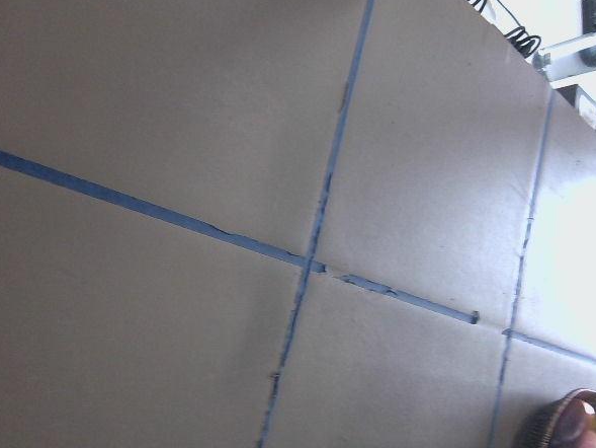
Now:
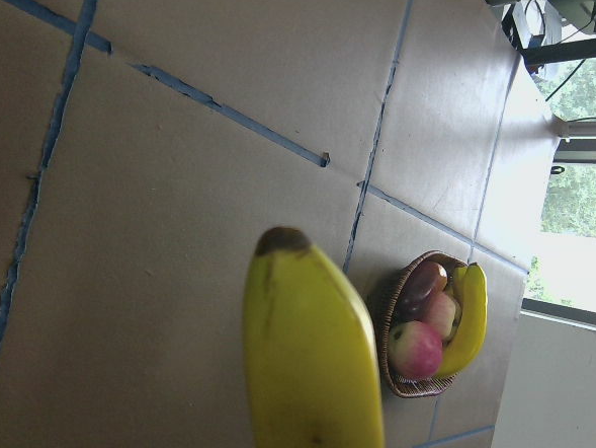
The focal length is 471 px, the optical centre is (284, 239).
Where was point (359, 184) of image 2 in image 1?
[504, 333]
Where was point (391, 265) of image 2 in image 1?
[535, 401]
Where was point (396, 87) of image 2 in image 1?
[532, 240]
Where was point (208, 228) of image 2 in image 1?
[387, 394]
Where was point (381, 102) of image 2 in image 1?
[520, 256]
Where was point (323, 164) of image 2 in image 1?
[474, 322]
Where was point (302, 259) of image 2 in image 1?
out of view
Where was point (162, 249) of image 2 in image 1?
[354, 417]
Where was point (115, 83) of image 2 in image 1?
[327, 294]
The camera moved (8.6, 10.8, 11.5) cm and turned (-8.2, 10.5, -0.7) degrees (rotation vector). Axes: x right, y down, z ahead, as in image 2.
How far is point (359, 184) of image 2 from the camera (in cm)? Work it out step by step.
Same point in image 1: (504, 333)
Lens distortion: small
Corrected for the turn = (504, 333) rotated by (8.2, -10.5, 0.7) degrees = (403, 262)
Shift in y = 262 - 184 = 78 px
Pixels from centre = 262 - 239 = 23 px
Depth = (focal length * move down - pixels from centre * move ahead) / shift = (471 * 10.8 - 23 * 11.5) / 78 = (5086.8 - 264.5) / 78 = 4822.3 / 78 = 61.8 cm
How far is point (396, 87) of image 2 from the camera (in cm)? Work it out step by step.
Same point in image 1: (532, 240)
Lens distortion: small
Corrected for the turn = (532, 240) rotated by (8.2, -10.5, 0.7) degrees = (432, 177)
Shift in y = 177 - 87 = 90 px
Pixels from centre = 177 - 239 = -62 px
Depth = (focal length * move down - pixels from centre * move ahead) / shift = (471 * 10.8 - (-62) * 11.5) / 90 = (5086.8 - (-713)) / 90 = 5799.8 / 90 = 64.4 cm
